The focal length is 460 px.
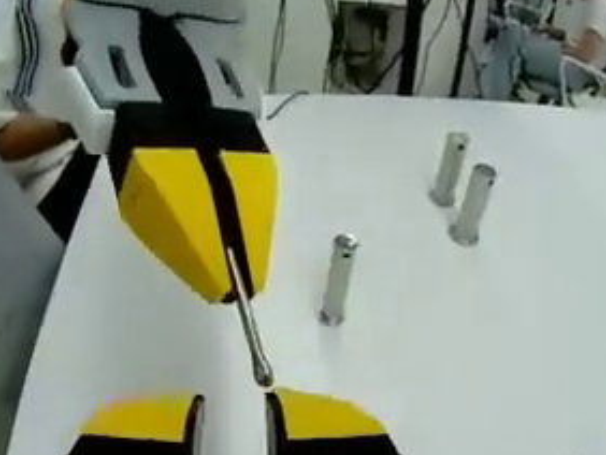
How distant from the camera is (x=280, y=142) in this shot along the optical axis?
1.504ft

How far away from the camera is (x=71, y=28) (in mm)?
143

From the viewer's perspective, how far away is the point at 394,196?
399 millimetres

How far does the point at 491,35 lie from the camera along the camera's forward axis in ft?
6.417

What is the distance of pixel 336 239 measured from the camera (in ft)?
0.815

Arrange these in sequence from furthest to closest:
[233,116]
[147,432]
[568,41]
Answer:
[568,41], [233,116], [147,432]

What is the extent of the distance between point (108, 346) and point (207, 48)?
181 mm

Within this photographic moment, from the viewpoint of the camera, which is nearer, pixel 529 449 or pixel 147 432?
pixel 147 432

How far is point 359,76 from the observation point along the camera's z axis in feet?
7.815

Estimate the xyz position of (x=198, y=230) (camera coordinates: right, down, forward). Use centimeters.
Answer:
(-2.8, 0.1, 12.0)

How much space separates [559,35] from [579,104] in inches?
18.26

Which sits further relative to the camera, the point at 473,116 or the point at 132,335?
the point at 473,116

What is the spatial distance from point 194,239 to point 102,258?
0.219 metres

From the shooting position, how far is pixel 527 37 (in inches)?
69.89

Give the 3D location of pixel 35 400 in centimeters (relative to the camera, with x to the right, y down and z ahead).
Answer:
(-14.3, 10.1, 20.8)

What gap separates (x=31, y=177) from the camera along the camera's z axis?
0.705m

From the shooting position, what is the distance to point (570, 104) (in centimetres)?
172.4

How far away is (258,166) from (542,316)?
257 mm

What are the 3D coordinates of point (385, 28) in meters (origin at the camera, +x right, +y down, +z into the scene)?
(0.472, -1.031, 2.223)

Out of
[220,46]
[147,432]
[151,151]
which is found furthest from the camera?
[220,46]

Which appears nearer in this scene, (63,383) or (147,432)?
(147,432)

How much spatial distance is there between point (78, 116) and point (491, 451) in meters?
0.255

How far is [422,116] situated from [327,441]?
0.510 meters
